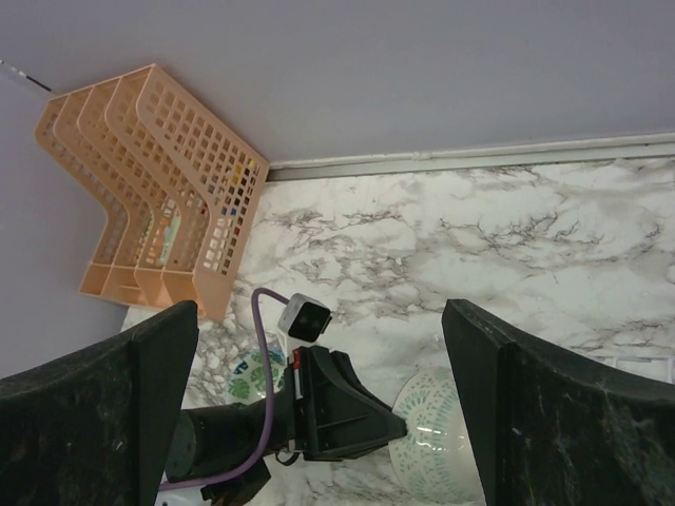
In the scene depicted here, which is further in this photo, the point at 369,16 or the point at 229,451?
the point at 369,16

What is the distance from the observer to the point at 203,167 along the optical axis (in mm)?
678

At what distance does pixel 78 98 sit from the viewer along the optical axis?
70.0cm

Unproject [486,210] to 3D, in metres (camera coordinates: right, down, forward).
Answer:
(0.198, -0.060, 0.558)

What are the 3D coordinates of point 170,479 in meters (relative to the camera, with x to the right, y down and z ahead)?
(-0.153, 0.203, 0.371)

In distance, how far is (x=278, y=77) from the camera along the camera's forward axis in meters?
0.57

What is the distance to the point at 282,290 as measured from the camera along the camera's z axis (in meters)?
0.68

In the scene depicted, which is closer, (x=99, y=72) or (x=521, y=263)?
(x=521, y=263)

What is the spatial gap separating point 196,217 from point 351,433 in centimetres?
54.2

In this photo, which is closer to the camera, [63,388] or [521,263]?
[63,388]

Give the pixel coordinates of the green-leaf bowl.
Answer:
(246, 371)

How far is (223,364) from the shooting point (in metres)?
0.69

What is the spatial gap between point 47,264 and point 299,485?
2.038ft

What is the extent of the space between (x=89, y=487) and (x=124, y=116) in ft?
2.19

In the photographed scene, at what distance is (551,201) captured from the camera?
1.706 feet

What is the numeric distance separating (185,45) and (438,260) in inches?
17.64

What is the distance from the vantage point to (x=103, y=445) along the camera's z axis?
0.09 meters

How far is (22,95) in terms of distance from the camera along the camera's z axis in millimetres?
733
